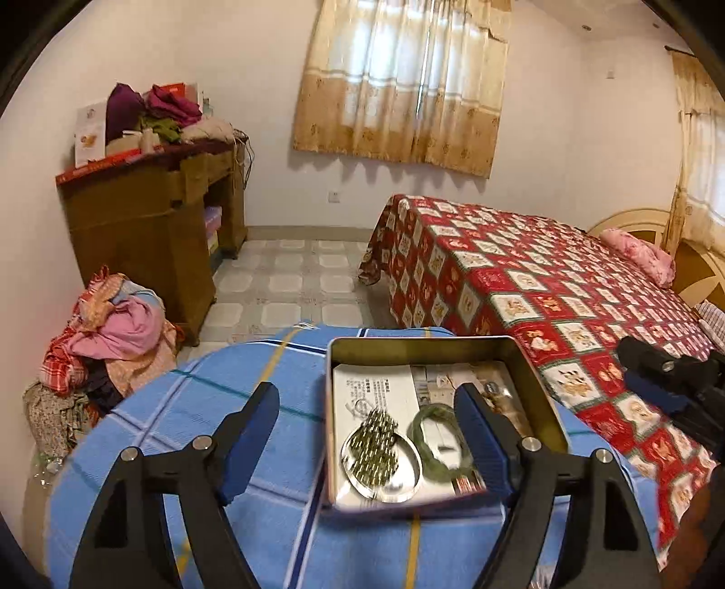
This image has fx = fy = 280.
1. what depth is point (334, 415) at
23.0 cm
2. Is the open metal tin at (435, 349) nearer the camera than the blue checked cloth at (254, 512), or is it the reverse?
the blue checked cloth
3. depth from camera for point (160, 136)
77.1 cm
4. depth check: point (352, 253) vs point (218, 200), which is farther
point (352, 253)
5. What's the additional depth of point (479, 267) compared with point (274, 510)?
43.0 cm
